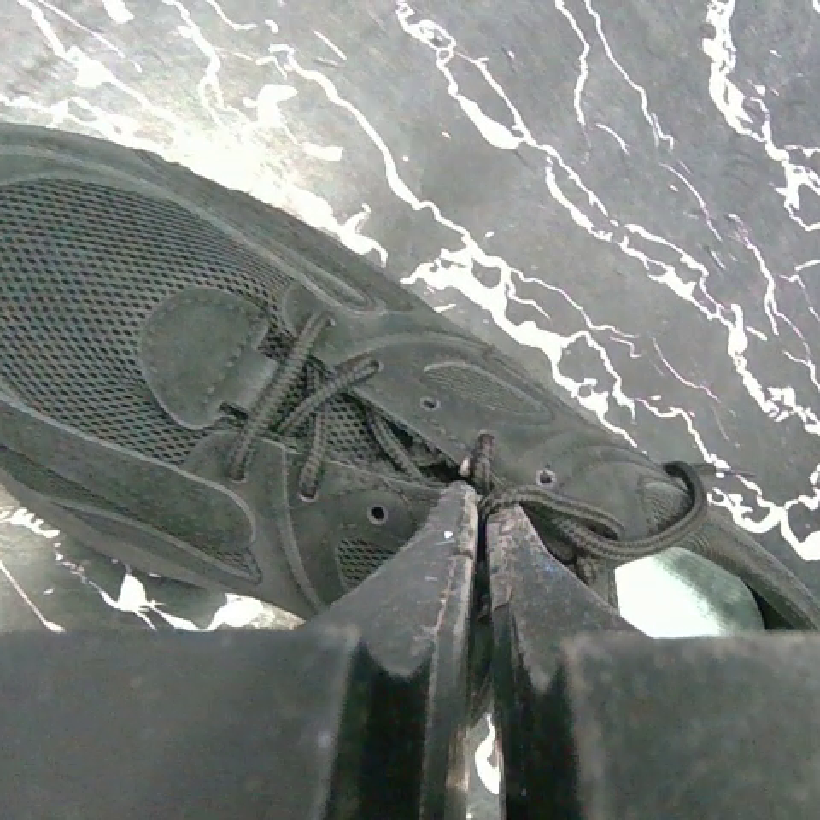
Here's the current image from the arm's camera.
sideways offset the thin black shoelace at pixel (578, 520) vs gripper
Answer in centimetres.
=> Maybe 2.1 centimeters to the right.
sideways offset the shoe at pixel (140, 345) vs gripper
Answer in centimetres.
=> Maybe 6.7 centimeters to the left.
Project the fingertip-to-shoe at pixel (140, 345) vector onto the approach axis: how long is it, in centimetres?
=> Roughly 2.2 centimeters.
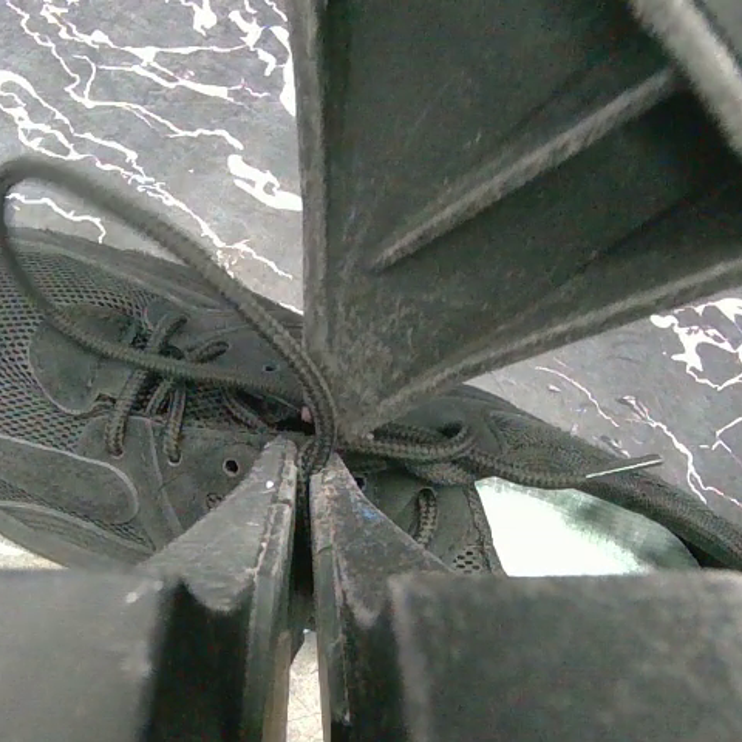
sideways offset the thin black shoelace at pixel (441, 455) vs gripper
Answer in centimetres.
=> Maybe 3.0 centimeters to the right.
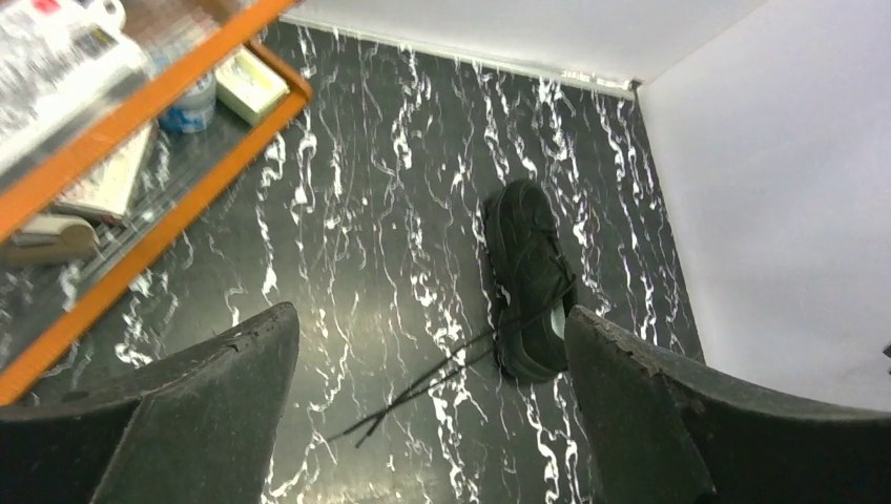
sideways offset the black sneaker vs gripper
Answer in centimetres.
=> Maybe 12.2 centimeters to the right.
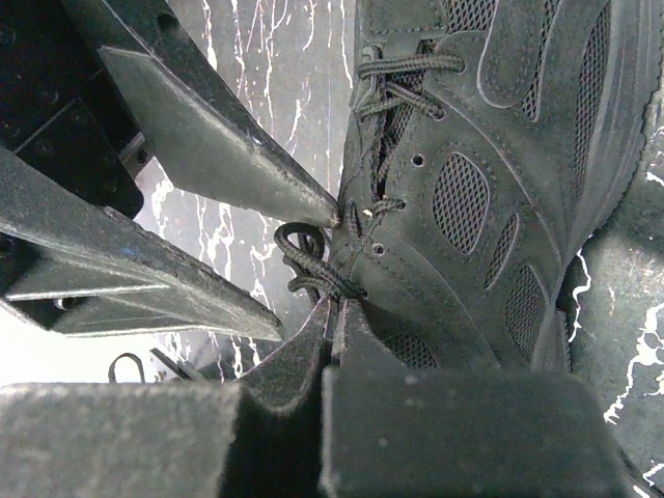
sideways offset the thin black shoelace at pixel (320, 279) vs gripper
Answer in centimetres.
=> Maybe 0.5 centimeters to the left.
